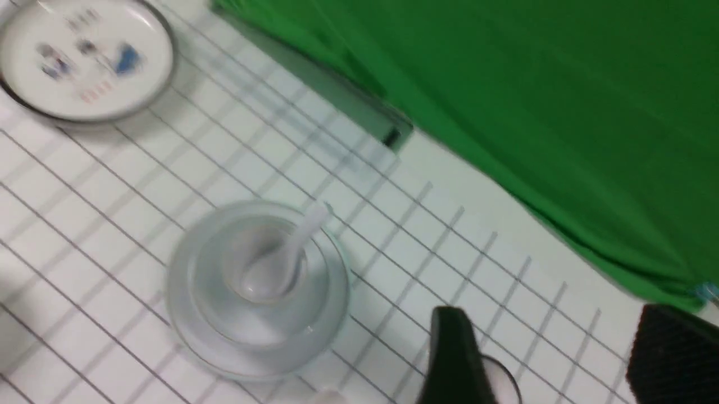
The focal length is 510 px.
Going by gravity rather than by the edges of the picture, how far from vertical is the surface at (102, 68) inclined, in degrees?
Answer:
89
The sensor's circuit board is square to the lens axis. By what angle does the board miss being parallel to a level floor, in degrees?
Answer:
27
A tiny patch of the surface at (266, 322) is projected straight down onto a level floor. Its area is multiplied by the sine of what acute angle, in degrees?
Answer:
69
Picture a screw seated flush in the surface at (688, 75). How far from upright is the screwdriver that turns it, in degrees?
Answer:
88
